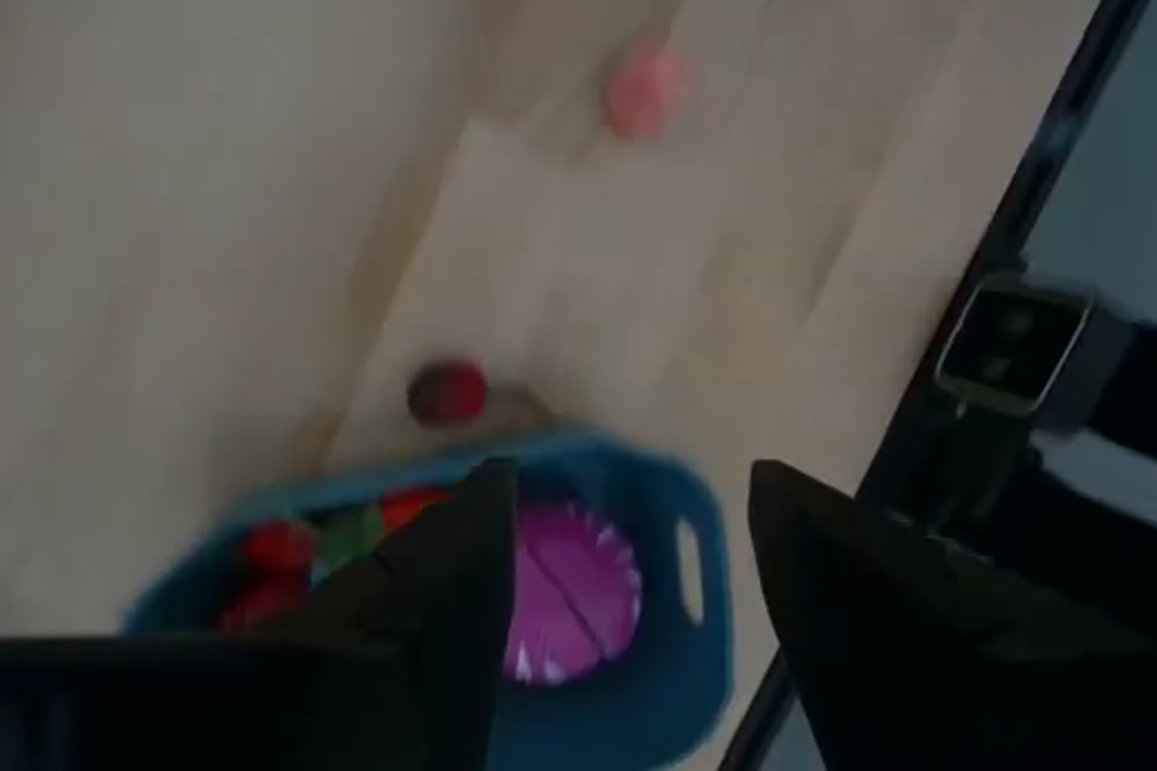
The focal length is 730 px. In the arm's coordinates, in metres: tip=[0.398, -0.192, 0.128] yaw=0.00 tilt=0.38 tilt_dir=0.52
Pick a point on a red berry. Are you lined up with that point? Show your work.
Red berry: at (445, 391)
Where the gripper would land: (474, 379)
Gap right in the image ≈ -0.010 m
Gap up in the image ≈ -0.003 m
Image right, in the arm's axes = (cos(yaw), sin(yaw)) = (cos(0.00), sin(0.00)) = (1.000, 0.000)
Image up, in the arm's axes = (-sin(yaw), cos(yaw)) = (0.000, 1.000)
Move = gap right · image right + gap up · image up = -0.010 · (1.000, 0.000) + (-0.003) · (0.000, 1.000) = (-0.010, -0.003) m
Goal = tip + move = (0.398, -0.192) + (-0.010, -0.003) = (0.388, -0.195) m
Length of the move = √((-0.010)² + (-0.003)²) = 0.010 m
Lined up (within 0.02 m)? 0.010 < 0.02, so yes
